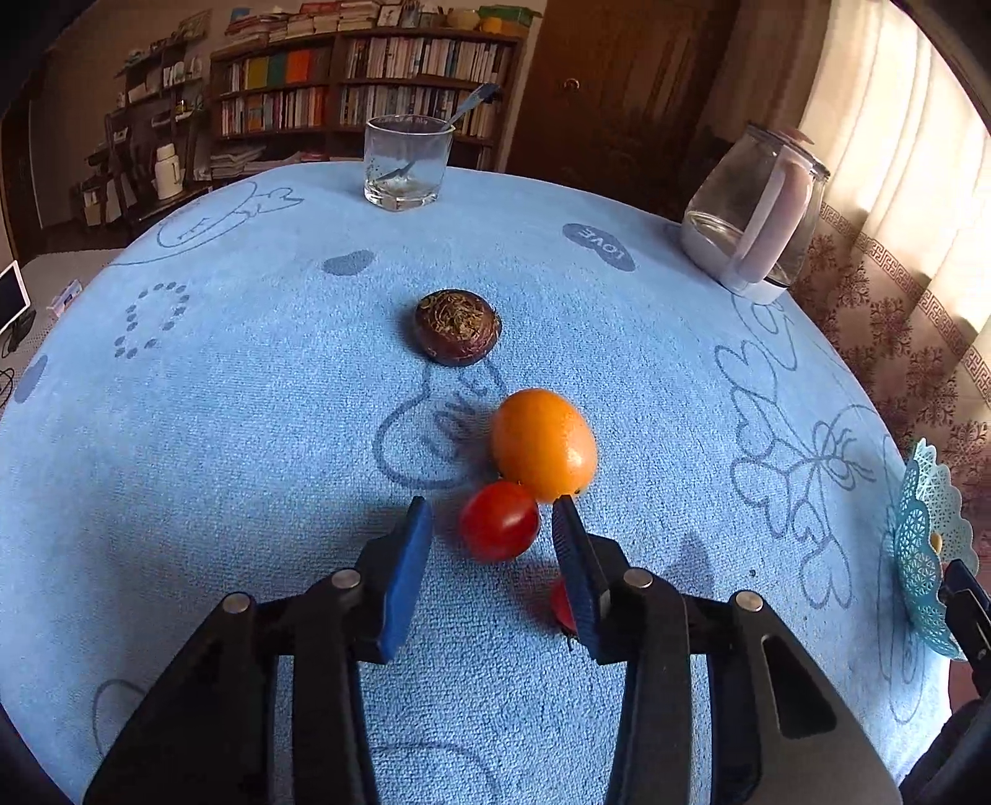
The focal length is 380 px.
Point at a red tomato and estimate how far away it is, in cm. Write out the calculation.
Location: (500, 521)
Edges: (464, 540), (536, 503)
Span in the image = sqrt((536 - 464)^2 + (540 - 503)^2) = 81 px
Real span ≈ 2.6 cm
Depth = focal length * real span / span in the image = 380 * 2.6 / 81 = 12.2 cm
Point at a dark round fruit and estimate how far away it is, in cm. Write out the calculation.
Location: (456, 325)
Edges: (414, 327), (500, 327)
Span in the image = 500 - 414 = 86 px
Real span ≈ 4.0 cm
Depth = focal length * real span / span in the image = 380 * 4.0 / 86 = 17.7 cm
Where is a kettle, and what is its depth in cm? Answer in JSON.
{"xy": [737, 252], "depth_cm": 28.3}
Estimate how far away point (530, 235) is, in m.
0.282
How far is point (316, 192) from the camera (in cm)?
27.8
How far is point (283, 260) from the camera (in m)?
0.201
